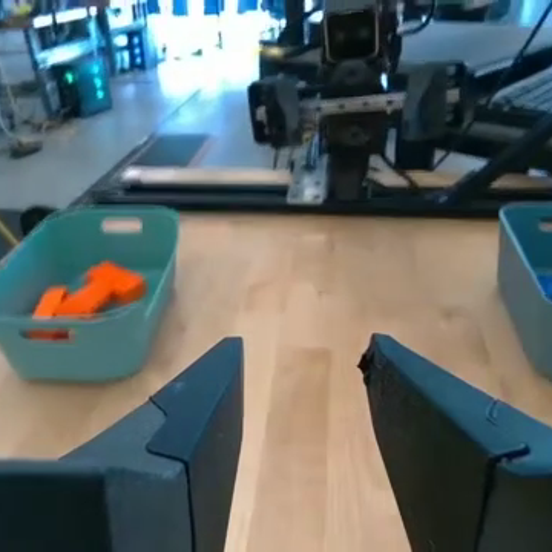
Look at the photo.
- Checking alignment with the orange block at (x=128, y=284): does the arm go left or right?
= left
- Depth of the orange block at (x=128, y=284) from the viewer, in cm?
= 51.6
